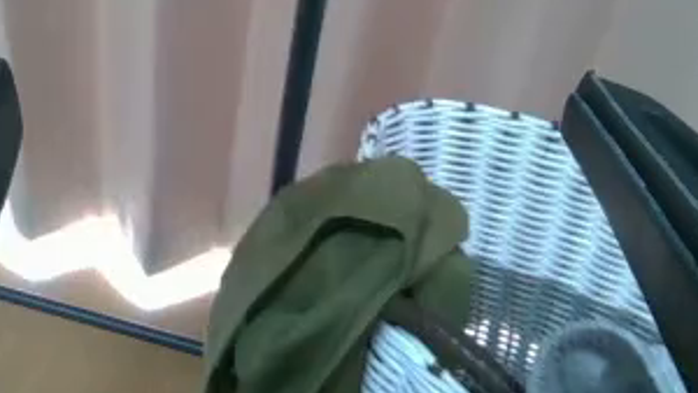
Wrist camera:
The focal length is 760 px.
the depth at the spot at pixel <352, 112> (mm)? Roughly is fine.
926 mm.
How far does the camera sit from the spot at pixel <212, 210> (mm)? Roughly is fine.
1017 mm.
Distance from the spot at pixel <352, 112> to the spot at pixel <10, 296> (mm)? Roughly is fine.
478 mm.
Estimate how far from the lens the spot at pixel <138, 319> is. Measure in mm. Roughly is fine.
932 mm.
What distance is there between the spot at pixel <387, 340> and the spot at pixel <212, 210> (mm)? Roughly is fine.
611 mm.
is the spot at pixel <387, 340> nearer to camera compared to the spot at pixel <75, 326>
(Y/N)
Y.
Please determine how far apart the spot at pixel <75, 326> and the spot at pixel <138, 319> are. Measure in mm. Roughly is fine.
77 mm.
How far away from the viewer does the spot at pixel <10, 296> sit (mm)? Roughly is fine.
896 mm.
